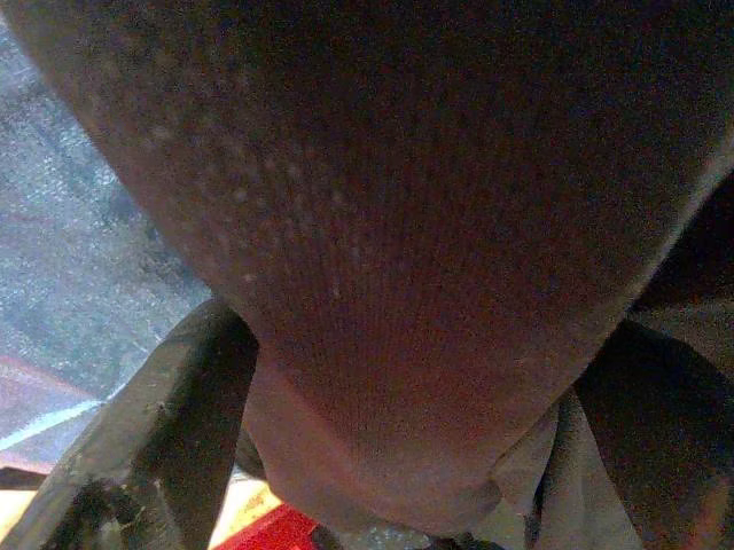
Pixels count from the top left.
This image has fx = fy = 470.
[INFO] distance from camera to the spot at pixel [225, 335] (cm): 7.4
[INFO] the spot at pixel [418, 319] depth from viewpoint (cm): 6.3
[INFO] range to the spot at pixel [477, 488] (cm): 13.7
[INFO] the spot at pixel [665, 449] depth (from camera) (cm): 6.6
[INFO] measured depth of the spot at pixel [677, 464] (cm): 6.4
